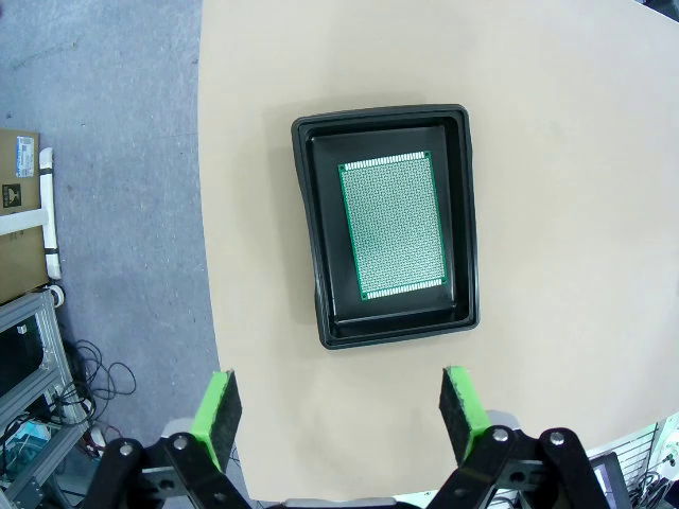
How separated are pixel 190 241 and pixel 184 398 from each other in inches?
24.18

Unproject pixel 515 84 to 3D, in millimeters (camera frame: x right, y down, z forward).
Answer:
(163, -164, 305)

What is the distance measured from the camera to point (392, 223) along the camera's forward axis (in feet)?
1.065

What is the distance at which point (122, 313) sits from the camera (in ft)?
4.062

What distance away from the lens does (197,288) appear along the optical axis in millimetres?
1225

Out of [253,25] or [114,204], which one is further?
[114,204]

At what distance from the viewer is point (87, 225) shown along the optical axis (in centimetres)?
116.2

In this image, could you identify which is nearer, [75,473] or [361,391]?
[361,391]

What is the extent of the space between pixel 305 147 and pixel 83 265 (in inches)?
51.34

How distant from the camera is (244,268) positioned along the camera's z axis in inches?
13.00

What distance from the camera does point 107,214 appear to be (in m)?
1.158

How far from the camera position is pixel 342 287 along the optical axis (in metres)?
0.336

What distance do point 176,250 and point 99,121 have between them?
0.550 meters

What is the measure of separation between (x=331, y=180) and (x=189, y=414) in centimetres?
135.2

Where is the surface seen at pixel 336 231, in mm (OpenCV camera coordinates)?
(-3, -24, 325)

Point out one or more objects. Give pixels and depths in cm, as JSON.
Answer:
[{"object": "tray", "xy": [313, 232], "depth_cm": 29.6}]

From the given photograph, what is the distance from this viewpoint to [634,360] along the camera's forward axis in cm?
37.8

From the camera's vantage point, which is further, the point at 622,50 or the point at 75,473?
the point at 75,473
